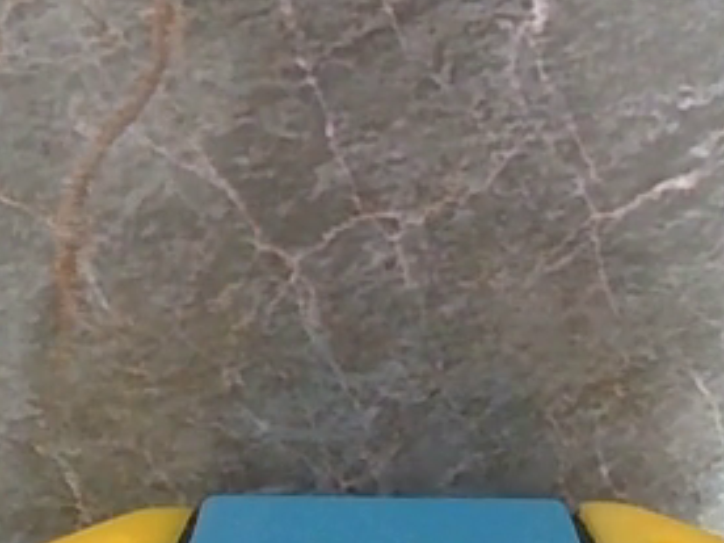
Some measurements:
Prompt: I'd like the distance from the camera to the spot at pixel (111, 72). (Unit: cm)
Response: 8.6 cm.

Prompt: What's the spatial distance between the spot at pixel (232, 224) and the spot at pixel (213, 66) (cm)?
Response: 1.4 cm.

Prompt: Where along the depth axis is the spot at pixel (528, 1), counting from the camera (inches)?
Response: 3.3 in.

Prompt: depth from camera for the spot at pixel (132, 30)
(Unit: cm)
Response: 8.5 cm.

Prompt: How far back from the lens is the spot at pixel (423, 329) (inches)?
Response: 3.6 in.

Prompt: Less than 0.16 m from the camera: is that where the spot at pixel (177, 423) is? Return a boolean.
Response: True

